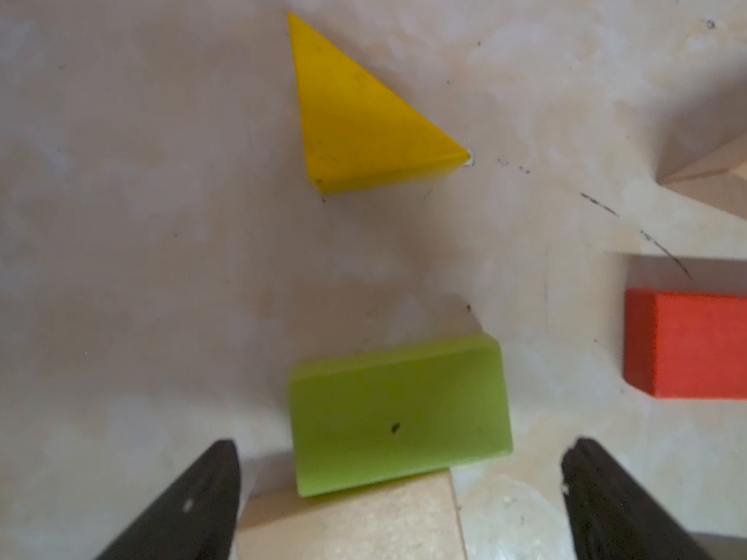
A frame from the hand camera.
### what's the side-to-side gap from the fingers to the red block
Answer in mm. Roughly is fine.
right by 92 millimeters

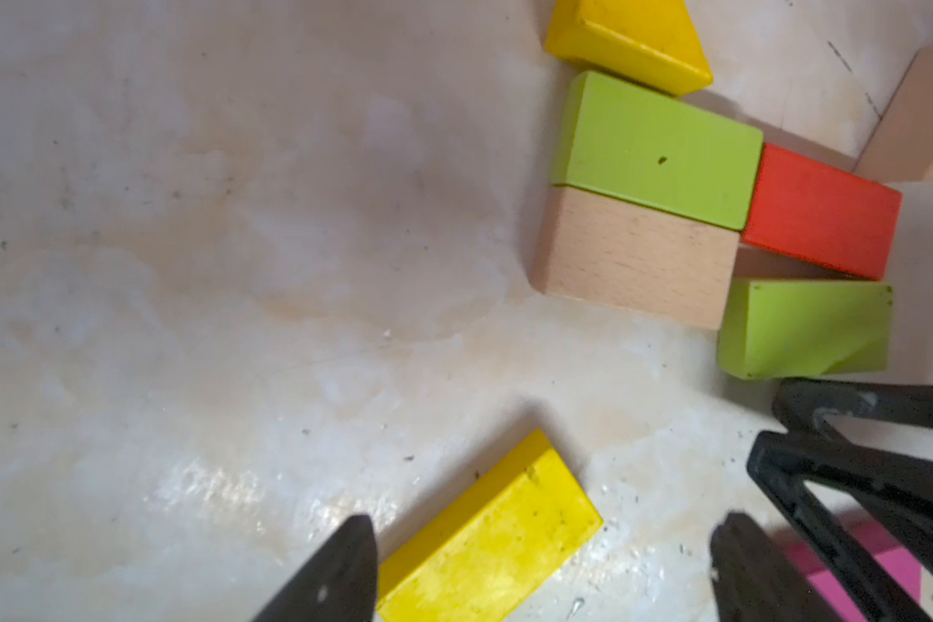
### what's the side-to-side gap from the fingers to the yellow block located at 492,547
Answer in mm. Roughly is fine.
left by 15 millimeters

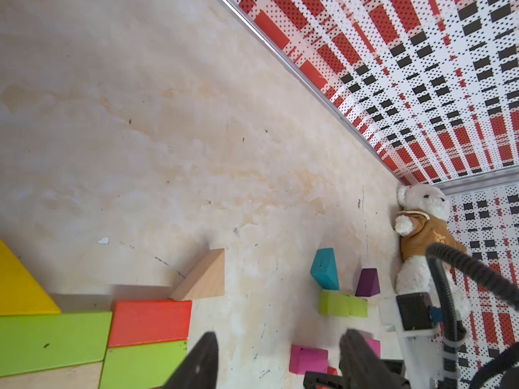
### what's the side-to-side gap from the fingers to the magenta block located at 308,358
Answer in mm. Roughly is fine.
right by 36 millimeters

